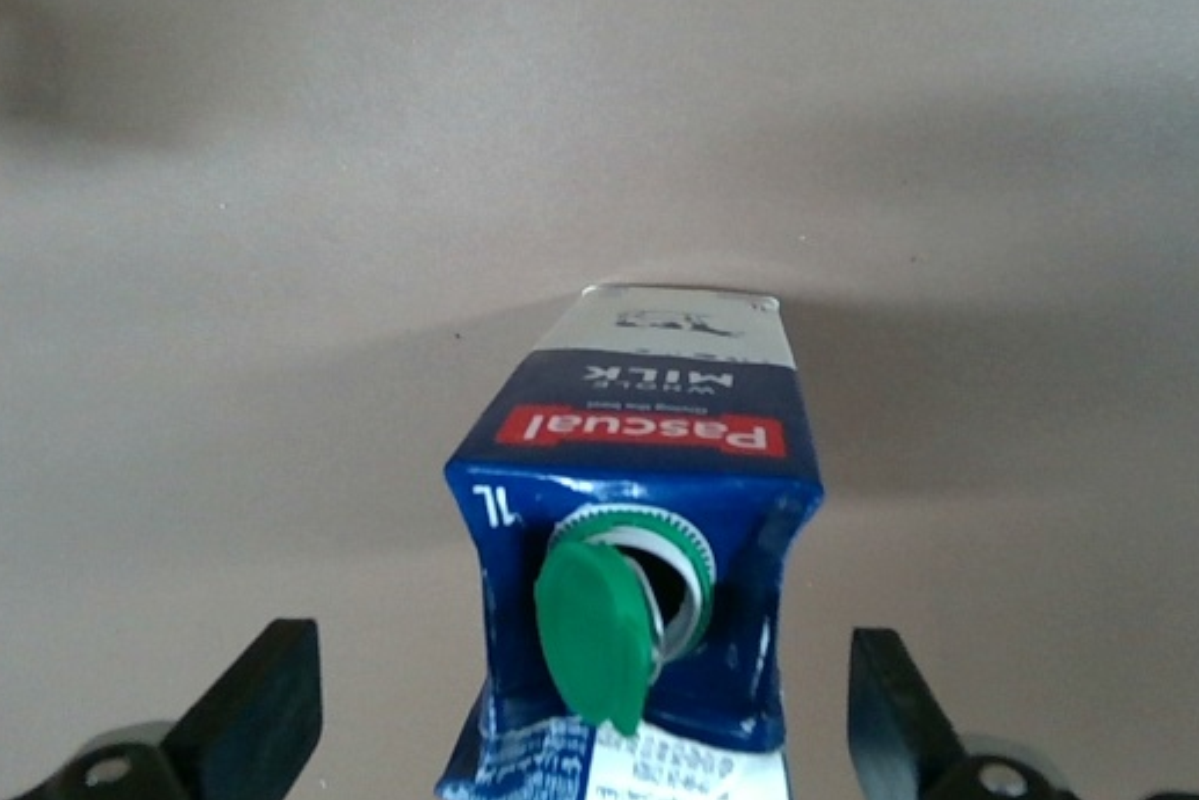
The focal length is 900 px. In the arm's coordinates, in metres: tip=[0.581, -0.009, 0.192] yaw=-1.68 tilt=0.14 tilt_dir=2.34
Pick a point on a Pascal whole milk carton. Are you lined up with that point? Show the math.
Pascal whole milk carton: at (638, 483)
Where the gripper would land: (586, 676)
Error right in the image ≈ 0.009 m
Error up in the image ≈ 0.035 m
Image right, in the arm's axes = (cos(yaw), sin(yaw)) = (cos(-1.68), sin(-1.68)) = (-0.109, -0.994)
Image up, in the arm's axes = (-sin(yaw), cos(yaw)) = (0.994, -0.109)
Move = error right × image right + error up × image up = 0.009 × (-0.109, -0.994) + 0.035 × (0.994, -0.109) = (0.034, -0.013) m
Goal = tip + move = (0.581, -0.009) + (0.034, -0.013) = (0.615, -0.022) m
Length of the move = √(0.034² + (-0.013)²) = 0.036 m
Lined up (within 0.02 m)? 0.036 ≥ 0.02, so no
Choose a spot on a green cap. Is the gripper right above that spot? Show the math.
Green cap: at (597, 627)
Where the gripper would land: (586, 676)
Error right in the image ≈ 0.004 m
Error up in the image ≈ 0.017 m
Image right, in the arm's axes = (cos(yaw), sin(yaw)) = (cos(-1.68), sin(-1.68)) = (-0.109, -0.994)
Image up, in the arm's axes = (-sin(yaw), cos(yaw)) = (0.994, -0.109)
Move = error right × image right + error up × image up = 0.004 × (-0.109, -0.994) + 0.017 × (0.994, -0.109) = (0.016, -0.006) m
Goal = tip + move = (0.581, -0.009) + (0.016, -0.006) = (0.597, -0.015) m
Length of the move = √(0.016² + (-0.006)²) = 0.017 m
Lined up (within 0.02 m)? 0.017 < 0.02, so yes
